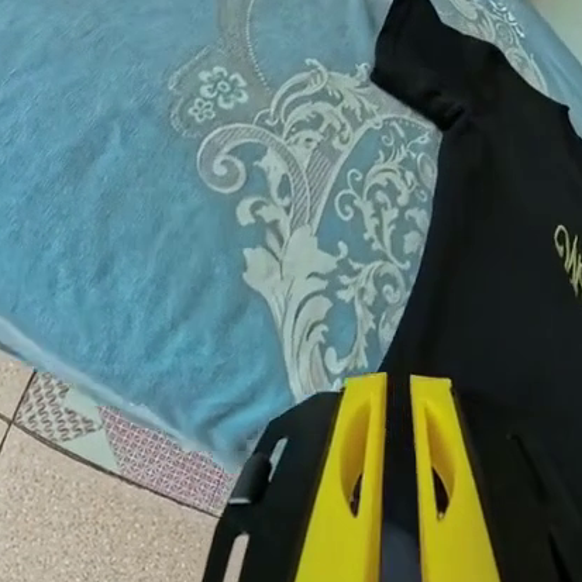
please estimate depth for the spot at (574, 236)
23 in.

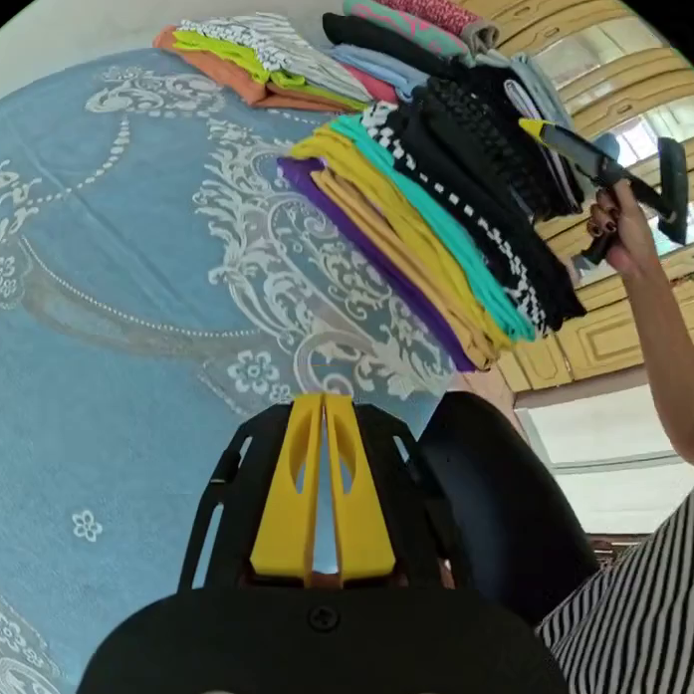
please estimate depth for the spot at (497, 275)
14 in.

